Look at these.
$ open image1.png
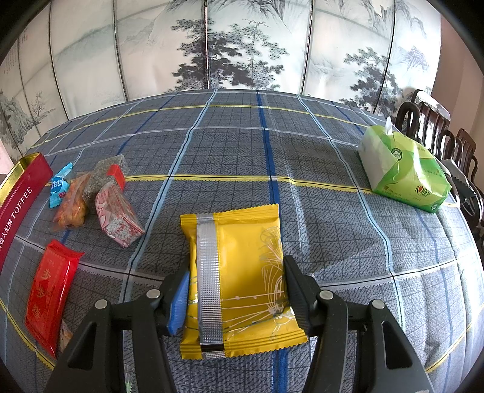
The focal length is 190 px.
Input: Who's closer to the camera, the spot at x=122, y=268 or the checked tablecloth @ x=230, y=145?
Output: The spot at x=122, y=268
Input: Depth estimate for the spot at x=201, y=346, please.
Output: Approximately 7.4 cm
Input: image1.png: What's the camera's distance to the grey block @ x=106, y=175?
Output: Approximately 14.8 cm
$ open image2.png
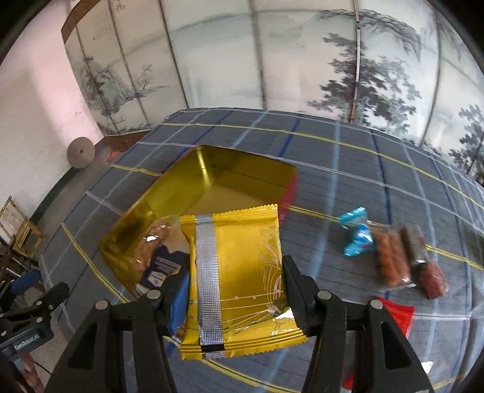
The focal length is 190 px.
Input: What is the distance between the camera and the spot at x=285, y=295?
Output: Approximately 9.5 cm
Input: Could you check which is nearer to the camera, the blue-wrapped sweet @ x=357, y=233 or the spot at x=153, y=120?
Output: The blue-wrapped sweet @ x=357, y=233
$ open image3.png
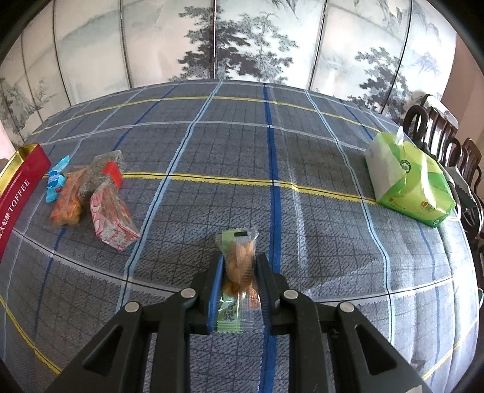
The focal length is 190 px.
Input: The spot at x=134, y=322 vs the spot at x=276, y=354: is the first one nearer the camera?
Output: Yes
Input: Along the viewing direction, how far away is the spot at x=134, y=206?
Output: Approximately 15.2 cm
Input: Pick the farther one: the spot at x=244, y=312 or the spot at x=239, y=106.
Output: The spot at x=239, y=106
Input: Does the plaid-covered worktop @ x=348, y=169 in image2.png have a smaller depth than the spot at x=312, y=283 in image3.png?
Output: No
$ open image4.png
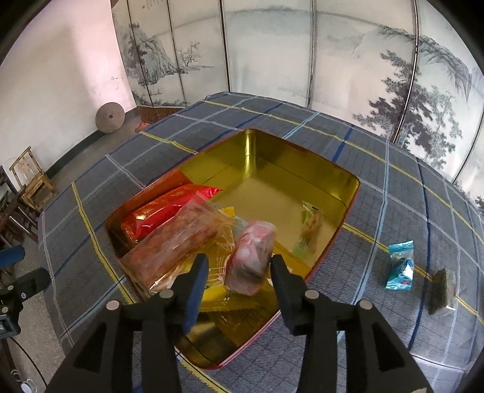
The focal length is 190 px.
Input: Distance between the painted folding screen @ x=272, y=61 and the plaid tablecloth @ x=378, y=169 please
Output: Approximately 85.8 cm
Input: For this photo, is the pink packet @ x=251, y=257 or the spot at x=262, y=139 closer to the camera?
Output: The pink packet @ x=251, y=257
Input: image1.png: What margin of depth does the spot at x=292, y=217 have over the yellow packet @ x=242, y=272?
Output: Approximately 5.1 cm
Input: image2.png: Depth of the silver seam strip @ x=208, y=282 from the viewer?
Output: Approximately 9.5 cm
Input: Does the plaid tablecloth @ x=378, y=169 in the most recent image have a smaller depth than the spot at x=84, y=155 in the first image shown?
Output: No
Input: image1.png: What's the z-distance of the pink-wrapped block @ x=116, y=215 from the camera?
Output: Approximately 11.3 cm
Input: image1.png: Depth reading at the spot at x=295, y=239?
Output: Approximately 13.7 cm
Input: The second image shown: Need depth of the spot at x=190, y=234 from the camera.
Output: Approximately 11.3 cm
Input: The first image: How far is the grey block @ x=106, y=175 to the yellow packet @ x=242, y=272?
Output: Approximately 15.7 cm
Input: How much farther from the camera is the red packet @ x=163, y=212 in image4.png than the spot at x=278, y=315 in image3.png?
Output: 9.7 cm
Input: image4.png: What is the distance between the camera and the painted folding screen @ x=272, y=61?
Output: Approximately 74.0 cm
